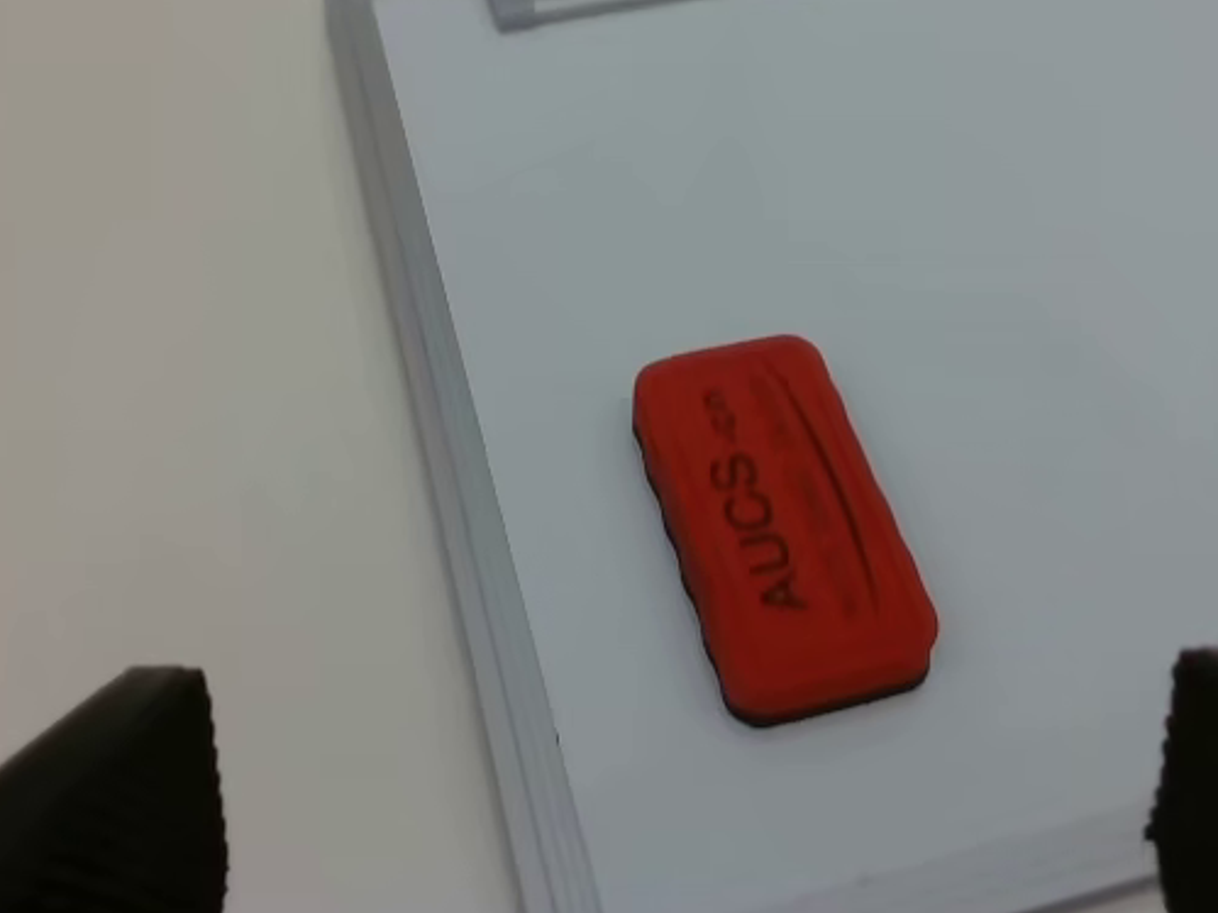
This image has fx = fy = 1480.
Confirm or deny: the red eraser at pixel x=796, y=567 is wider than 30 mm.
yes
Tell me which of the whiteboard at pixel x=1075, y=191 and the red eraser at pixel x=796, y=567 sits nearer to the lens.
the red eraser
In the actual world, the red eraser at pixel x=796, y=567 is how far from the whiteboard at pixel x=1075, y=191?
19.0 cm
